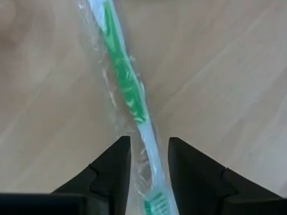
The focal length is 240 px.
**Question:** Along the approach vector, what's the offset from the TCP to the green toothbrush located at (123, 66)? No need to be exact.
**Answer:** 3 cm

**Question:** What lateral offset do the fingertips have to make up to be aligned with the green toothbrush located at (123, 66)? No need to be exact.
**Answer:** left 1 cm

